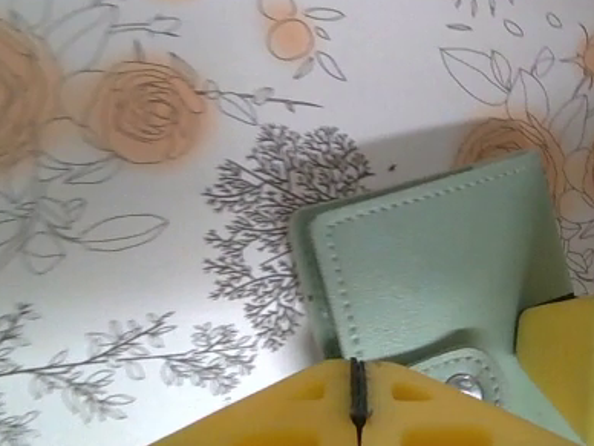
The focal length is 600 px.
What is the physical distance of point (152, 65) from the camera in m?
0.153

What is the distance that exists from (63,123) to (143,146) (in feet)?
0.063

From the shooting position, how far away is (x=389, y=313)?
147 mm

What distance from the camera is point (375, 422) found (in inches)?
2.88

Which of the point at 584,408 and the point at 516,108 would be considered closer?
the point at 584,408

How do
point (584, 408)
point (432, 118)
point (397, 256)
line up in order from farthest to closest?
point (432, 118)
point (397, 256)
point (584, 408)

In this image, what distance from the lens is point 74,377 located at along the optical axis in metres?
0.151

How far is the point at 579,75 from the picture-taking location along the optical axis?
18.2cm

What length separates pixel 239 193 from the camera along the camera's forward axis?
0.159 m

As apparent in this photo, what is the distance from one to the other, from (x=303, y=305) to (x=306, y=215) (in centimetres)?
2.5

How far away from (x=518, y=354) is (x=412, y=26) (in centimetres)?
9.7

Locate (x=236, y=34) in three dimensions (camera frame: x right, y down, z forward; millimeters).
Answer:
(-16, -50, 158)

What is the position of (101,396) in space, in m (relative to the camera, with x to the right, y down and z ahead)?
(-0.047, 0.042, 0.152)

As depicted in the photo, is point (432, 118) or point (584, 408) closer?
point (584, 408)

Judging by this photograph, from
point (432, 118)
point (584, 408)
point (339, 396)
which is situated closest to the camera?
point (339, 396)

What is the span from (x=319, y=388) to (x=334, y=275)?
64 mm

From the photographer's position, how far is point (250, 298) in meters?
0.160

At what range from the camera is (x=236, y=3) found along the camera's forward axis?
6.20 inches

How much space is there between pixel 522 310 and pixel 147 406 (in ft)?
0.331

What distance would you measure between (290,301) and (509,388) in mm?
63

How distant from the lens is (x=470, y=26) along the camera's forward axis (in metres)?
0.173

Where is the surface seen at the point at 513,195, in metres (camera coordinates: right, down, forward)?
(0.059, -0.007, 0.158)

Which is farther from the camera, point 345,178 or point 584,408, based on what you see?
point 345,178
